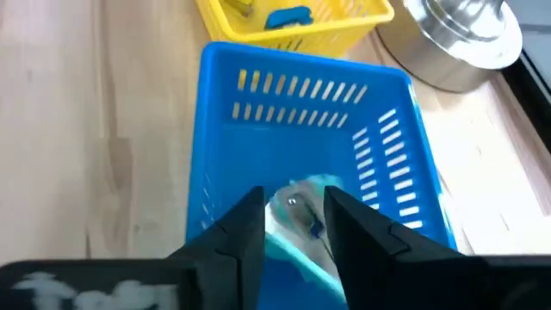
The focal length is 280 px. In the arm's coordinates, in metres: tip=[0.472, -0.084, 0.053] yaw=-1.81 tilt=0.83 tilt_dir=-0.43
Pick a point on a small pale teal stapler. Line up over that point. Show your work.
Small pale teal stapler: at (295, 211)
Spot straight below the gripper: (282, 219)
Offset right in the picture ≈ 0.007 m
Offset up in the picture ≈ 0.005 m
Picture right, in the arm's axes = (cos(yaw), sin(yaw)) = (cos(-1.81), sin(-1.81)) = (-0.237, -0.972)
Picture up, in the arm's axes = (-sin(yaw), cos(yaw)) = (0.972, -0.237)
Move = offset right × picture right + offset up × picture up = 0.007 × (-0.237, -0.972) + 0.005 × (0.972, -0.237) = (0.003, -0.008) m
New position = tip + move = (0.472, -0.084) + (0.003, -0.008) = (0.475, -0.092) m
Distance to move = √(0.003² + (-0.008)²) = 0.009 m
Lined up before the move (within 0.02 m)? 0.009 < 0.02, so yes
